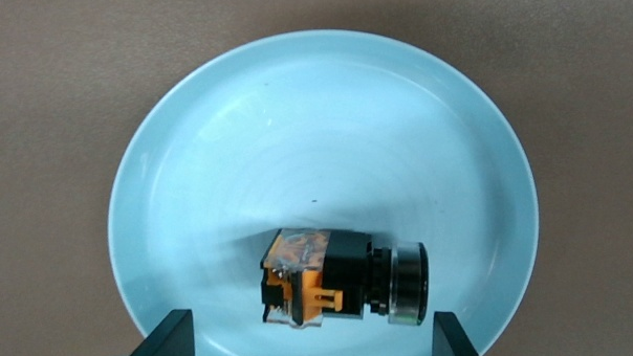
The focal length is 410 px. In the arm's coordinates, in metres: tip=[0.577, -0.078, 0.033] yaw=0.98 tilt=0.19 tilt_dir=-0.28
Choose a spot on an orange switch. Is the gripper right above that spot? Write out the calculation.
Orange switch: pixel (347, 280)
Going straight down, the gripper lands at: (313, 329)
Gap right in the image: about 0.015 m
Gap up in the image: about 0.023 m
Image right, in the arm's axes = (cos(yaw), sin(yaw)) = (cos(0.98), sin(0.98)) = (0.557, 0.830)
Image up, in the arm's axes = (-sin(yaw), cos(yaw)) = (-0.830, 0.557)
Move = gap right * image right + gap up * image up = 0.015 * (0.557, 0.830) + 0.023 * (-0.830, 0.557) = (-0.011, 0.025) m
New position = tip + move = (0.577, -0.078) + (-0.011, 0.025) = (0.566, -0.053) m
Distance to move = sqrt((-0.011)^2 + 0.025^2) = 0.027 m
Lined up (within 0.02 m)? 0.027 >= 0.02, so no
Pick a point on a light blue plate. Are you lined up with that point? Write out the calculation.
Light blue plate: pixel (314, 125)
Going straight down, the gripper lands at: (313, 329)
Gap right in the image: about 0.003 m
Gap up in the image: about 0.080 m
Image right, in the arm's axes = (cos(yaw), sin(yaw)) = (cos(0.98), sin(0.98)) = (0.557, 0.830)
Image up, in the arm's axes = (-sin(yaw), cos(yaw)) = (-0.830, 0.557)
Move = gap right * image right + gap up * image up = 0.003 * (0.557, 0.830) + 0.080 * (-0.830, 0.557) = (-0.065, 0.047) m
New position = tip + move = (0.577, -0.078) + (-0.065, 0.047) = (0.512, -0.031) m
Distance to move = sqrt((-0.065)^2 + 0.047^2) = 0.080 m
Lined up (within 0.02 m)? 0.080 >= 0.02, so no
